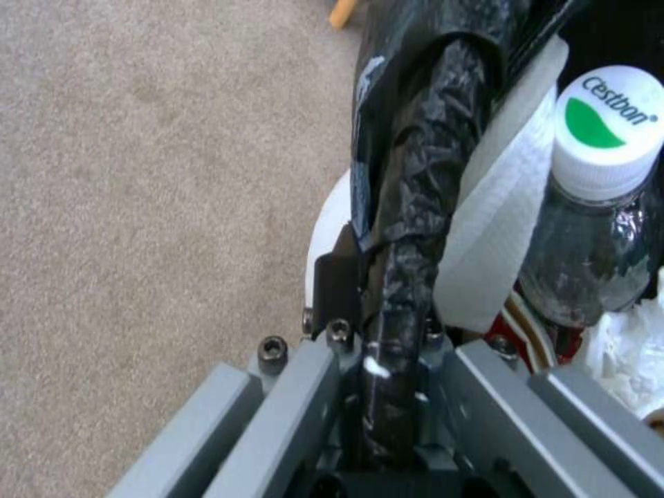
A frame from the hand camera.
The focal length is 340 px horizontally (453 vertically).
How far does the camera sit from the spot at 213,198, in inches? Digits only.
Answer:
20.1
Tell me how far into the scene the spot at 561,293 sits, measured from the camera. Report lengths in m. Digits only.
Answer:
0.149
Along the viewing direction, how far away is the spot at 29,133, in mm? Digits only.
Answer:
444
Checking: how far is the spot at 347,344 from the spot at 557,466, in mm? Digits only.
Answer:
53
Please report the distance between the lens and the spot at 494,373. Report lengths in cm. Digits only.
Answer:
8.1
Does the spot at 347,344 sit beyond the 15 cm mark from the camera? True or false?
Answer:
False
